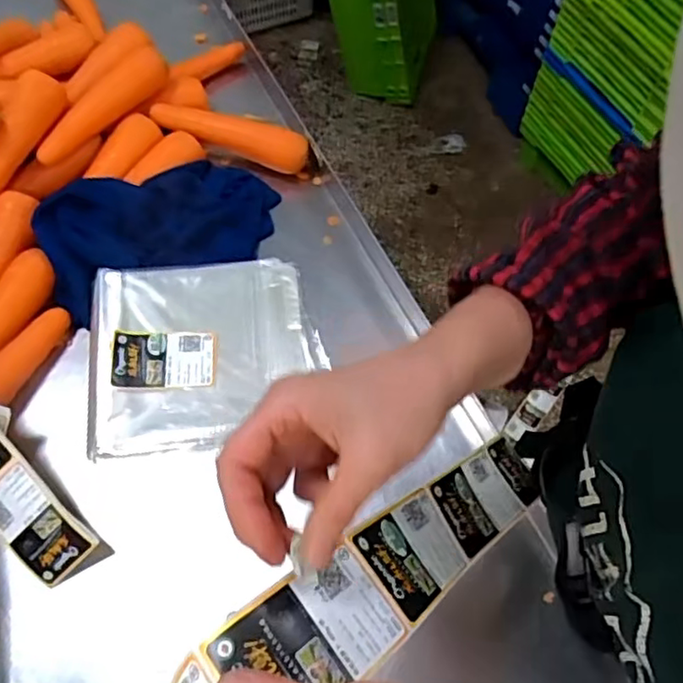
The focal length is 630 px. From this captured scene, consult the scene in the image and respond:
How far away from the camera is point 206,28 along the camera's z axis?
0.948m

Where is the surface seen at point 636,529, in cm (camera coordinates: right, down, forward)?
(15.7, 10.0, 33.4)

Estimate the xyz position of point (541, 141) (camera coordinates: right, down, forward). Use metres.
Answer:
(0.647, -0.647, 2.038)

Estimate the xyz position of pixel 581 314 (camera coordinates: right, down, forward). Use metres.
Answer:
(0.140, -0.016, 0.369)

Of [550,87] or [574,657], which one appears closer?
[574,657]

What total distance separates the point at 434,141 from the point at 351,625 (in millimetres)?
2271

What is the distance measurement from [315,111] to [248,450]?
239.1cm

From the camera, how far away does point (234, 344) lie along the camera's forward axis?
2.120 ft

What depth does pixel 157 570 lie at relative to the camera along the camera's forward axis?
56.7 cm

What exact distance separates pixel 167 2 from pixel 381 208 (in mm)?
1128

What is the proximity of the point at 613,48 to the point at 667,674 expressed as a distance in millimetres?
1769

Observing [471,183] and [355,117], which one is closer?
[471,183]

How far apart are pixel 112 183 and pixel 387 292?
32.3 cm

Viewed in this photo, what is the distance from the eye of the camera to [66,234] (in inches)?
26.00

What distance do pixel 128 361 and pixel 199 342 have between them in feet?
0.232

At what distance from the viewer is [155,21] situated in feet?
3.295

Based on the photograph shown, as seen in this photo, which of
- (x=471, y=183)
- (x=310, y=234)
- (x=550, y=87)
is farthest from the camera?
(x=471, y=183)

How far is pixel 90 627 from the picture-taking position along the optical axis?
1.770 ft

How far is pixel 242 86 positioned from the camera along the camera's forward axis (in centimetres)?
86.2

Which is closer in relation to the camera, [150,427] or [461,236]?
[150,427]

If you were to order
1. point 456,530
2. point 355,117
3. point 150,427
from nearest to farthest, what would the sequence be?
point 456,530, point 150,427, point 355,117

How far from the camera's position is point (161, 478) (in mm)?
592

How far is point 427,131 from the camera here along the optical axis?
2421 mm
